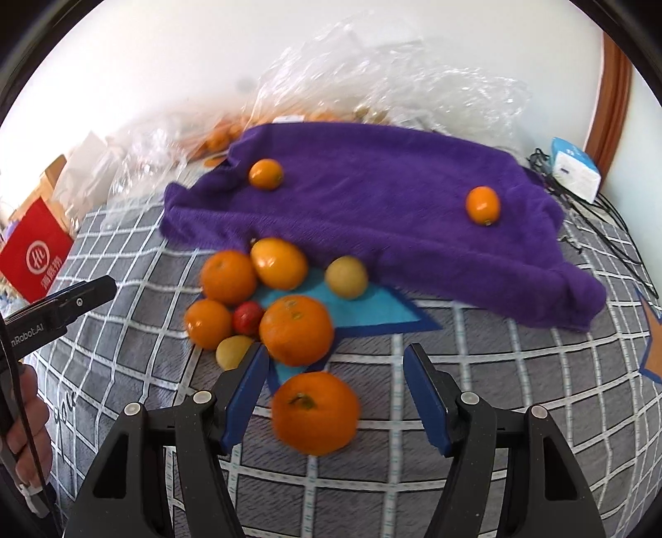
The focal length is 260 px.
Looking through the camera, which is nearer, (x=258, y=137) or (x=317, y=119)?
(x=258, y=137)

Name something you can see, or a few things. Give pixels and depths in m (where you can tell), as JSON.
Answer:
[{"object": "purple towel", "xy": [372, 206], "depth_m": 0.217}, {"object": "small red fruit", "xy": [248, 317], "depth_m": 0.142}, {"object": "blue-white box", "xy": [575, 169]}]

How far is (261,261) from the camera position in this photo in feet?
0.52

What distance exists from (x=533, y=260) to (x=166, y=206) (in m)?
0.32

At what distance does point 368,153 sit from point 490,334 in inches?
9.50

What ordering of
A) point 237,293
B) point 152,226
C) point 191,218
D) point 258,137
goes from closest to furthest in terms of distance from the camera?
point 237,293 → point 191,218 → point 152,226 → point 258,137

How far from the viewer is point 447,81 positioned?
0.26 metres

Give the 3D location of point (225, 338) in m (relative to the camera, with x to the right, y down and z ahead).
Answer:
(-0.066, 0.034, 0.140)

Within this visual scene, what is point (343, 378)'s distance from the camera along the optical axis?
0.446 feet

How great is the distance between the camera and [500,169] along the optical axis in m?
0.23

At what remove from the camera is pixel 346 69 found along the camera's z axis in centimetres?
29.0

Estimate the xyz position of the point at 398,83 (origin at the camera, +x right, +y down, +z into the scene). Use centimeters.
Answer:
(9.5, -29.8, 29.0)

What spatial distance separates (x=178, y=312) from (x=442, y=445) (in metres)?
0.19

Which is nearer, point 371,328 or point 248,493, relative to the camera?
point 248,493

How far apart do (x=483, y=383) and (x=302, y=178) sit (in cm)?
24.5

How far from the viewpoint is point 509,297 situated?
14.1 centimetres

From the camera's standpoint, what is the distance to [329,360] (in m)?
0.14

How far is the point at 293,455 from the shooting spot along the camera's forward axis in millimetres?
109
